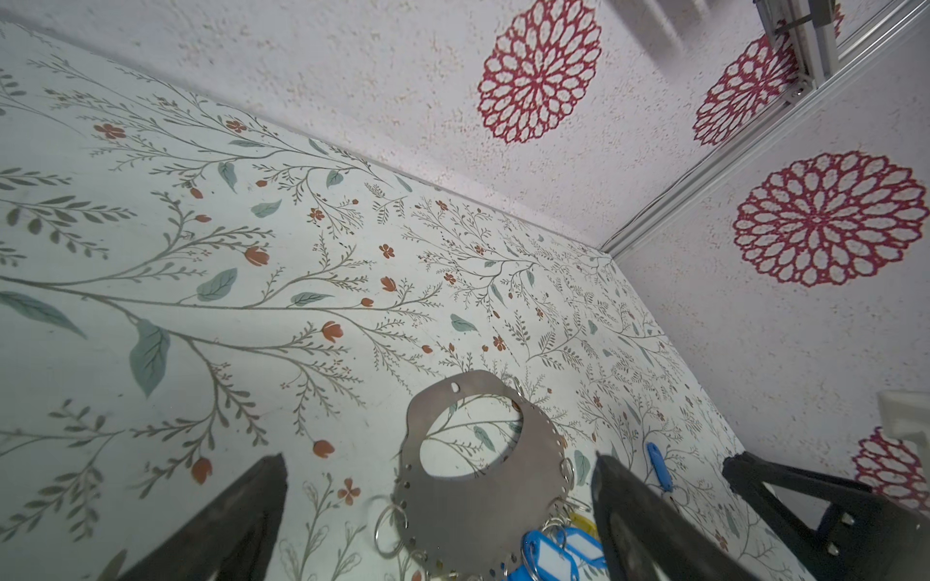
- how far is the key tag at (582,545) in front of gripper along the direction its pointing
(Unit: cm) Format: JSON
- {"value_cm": 7.6}
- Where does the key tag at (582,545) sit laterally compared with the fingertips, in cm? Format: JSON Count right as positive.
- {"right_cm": 11.3}
